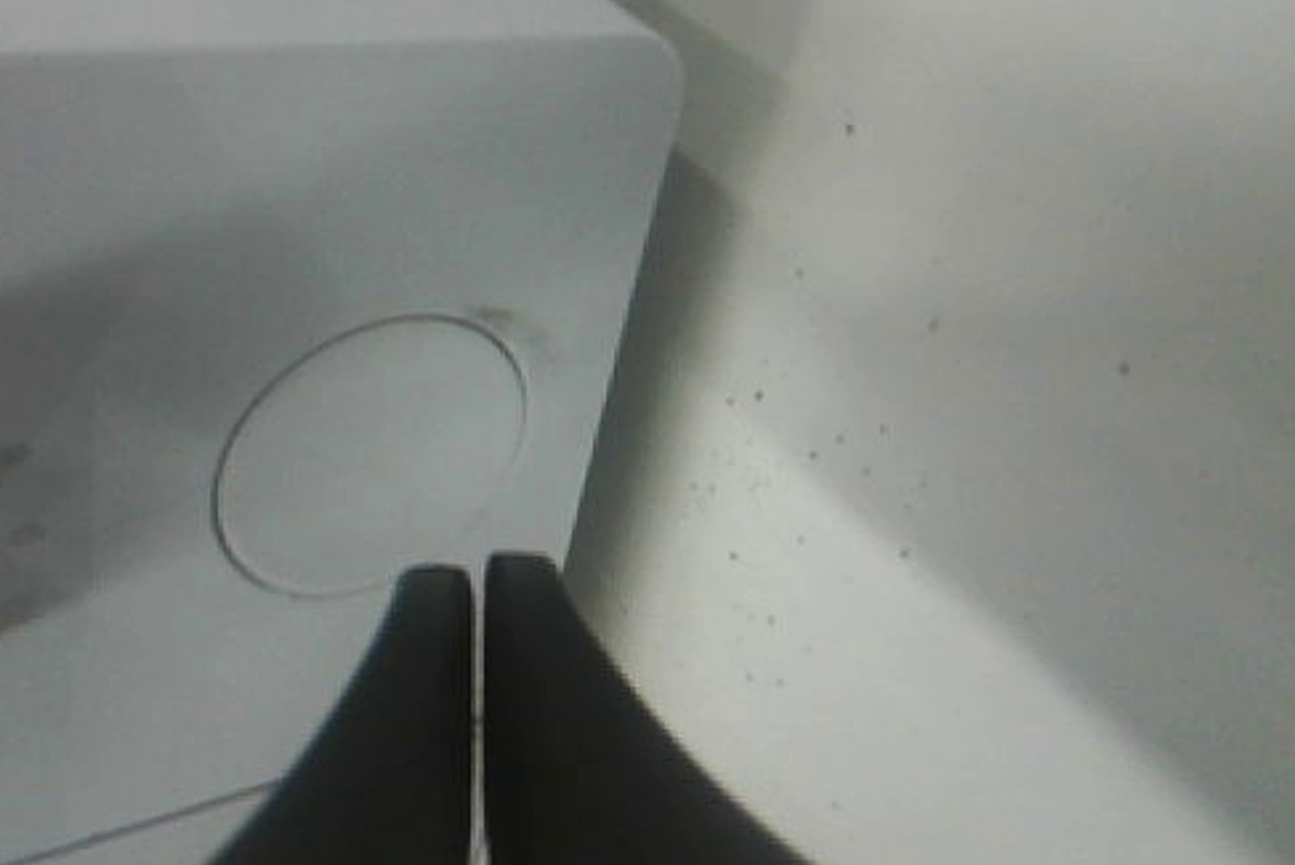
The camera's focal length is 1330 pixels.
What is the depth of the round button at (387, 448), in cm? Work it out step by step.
Real size ~ 3.5 cm
Endpoints: (213, 510), (529, 398)
Size in pixels = sqrt((529 - 213)**2 + (510 - 398)**2) = 335 px
Depth = focal length * real size / size in pixels = 1330 * 3.5 / 335 = 13.9 cm
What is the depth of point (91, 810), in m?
0.140
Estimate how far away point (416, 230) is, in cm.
12.3
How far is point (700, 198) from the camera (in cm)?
15.7
